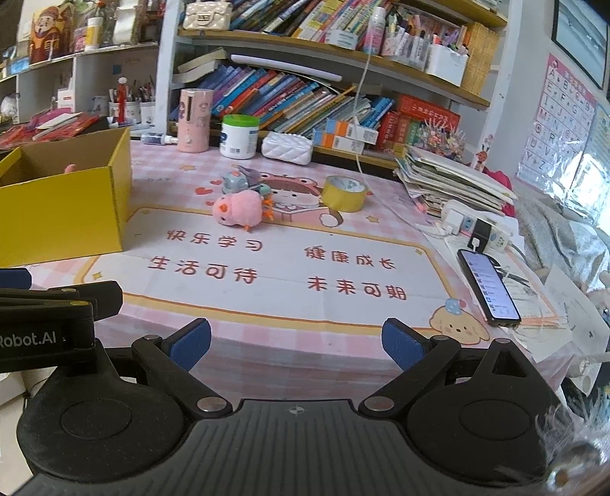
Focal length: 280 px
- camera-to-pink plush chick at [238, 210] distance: 0.39 m
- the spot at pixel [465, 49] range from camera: 0.52 m
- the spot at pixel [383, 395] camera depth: 0.06 m
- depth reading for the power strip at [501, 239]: 0.49 m
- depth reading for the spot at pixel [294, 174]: 0.64 m
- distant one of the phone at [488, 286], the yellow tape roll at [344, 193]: the yellow tape roll
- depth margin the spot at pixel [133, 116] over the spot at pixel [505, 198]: 0.28 m
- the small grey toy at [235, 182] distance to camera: 0.41 m
